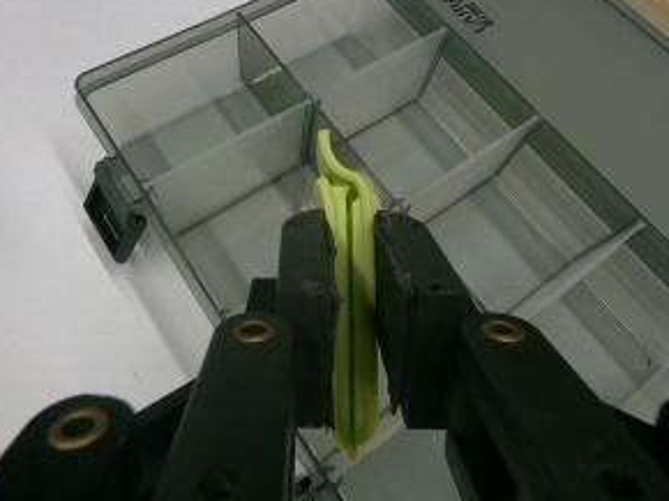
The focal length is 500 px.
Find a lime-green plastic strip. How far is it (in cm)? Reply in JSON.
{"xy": [344, 234], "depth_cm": 9.2}
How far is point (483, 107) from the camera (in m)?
0.200
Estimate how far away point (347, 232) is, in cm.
9.3
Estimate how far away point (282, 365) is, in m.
0.062
